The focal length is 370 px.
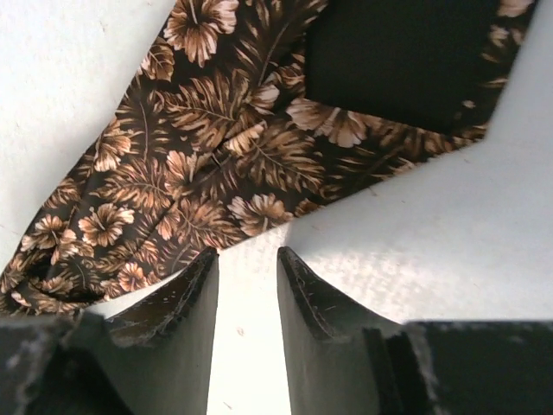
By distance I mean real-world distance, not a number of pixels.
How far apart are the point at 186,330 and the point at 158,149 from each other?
83 mm

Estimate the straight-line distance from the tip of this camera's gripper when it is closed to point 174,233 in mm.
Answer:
33

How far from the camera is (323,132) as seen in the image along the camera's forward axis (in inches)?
4.64

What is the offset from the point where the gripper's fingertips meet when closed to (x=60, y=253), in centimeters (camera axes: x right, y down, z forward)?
(-9.5, 0.5, 2.7)

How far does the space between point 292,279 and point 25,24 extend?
146mm

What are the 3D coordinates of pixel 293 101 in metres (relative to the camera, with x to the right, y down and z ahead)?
(0.005, -0.033, 0.116)

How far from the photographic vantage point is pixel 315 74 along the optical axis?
0.11 metres

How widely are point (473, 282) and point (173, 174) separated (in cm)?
11.4

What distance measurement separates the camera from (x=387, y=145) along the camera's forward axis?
4.51 inches

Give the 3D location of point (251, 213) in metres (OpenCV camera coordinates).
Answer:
(-0.010, 0.002, 0.140)

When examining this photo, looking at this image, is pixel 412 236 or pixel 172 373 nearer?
pixel 172 373

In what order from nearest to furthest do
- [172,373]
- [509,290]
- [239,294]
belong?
[172,373] < [509,290] < [239,294]

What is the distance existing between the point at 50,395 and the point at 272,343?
0.17 metres

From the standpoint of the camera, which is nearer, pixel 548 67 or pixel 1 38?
pixel 548 67

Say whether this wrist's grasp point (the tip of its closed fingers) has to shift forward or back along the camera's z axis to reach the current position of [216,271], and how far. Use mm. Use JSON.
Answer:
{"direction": "back", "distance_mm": 18}

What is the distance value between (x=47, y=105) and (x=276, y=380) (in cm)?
18.1

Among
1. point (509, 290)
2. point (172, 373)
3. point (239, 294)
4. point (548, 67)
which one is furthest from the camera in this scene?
point (239, 294)

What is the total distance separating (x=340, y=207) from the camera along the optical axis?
0.445 ft

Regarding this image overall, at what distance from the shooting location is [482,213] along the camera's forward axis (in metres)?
0.12

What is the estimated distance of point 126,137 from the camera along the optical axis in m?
0.14

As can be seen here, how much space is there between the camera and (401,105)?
0.355 ft

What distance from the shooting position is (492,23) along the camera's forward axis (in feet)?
0.30

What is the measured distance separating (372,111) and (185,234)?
0.09 meters

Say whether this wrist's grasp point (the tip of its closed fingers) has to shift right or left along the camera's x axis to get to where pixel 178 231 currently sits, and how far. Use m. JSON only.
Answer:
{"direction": "left", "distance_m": 0.029}

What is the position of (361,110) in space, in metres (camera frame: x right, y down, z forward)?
(0.025, -0.029, 0.112)

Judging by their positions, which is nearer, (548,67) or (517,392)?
(517,392)

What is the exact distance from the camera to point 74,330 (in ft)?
0.11
